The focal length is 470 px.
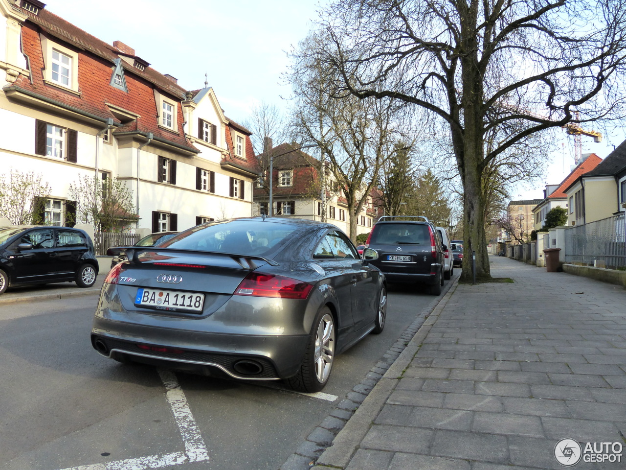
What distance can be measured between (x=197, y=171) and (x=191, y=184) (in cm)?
112

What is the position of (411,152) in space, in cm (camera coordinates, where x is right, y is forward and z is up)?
(759, 3641, 634)

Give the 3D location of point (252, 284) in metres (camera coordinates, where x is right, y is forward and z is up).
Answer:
(-0.47, 3.59, -0.38)

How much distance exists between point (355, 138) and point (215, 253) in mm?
29154

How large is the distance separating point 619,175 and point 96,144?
33931 millimetres

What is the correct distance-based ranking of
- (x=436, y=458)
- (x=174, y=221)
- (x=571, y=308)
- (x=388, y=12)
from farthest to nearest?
(x=174, y=221) → (x=388, y=12) → (x=571, y=308) → (x=436, y=458)

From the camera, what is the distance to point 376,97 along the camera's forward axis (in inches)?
587

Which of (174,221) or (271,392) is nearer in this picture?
(271,392)

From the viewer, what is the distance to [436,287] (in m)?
12.0

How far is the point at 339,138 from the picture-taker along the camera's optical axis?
3158 cm

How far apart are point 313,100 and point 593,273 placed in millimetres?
11834

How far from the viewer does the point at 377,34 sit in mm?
13312

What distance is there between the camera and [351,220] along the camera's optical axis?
35469 millimetres

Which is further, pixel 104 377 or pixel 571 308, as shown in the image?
pixel 571 308

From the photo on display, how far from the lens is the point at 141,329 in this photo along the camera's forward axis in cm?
367

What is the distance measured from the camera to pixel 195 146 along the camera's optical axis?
30422mm

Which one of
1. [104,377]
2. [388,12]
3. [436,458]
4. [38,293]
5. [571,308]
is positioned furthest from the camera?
[388,12]

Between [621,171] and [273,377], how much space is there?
3613 cm

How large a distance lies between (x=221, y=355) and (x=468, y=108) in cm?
1409

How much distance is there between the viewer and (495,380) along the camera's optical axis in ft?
14.4

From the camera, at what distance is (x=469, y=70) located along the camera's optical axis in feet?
45.3

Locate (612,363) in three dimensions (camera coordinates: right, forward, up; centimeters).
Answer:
(311, 489, -133)

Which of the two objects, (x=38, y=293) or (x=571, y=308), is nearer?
(x=571, y=308)
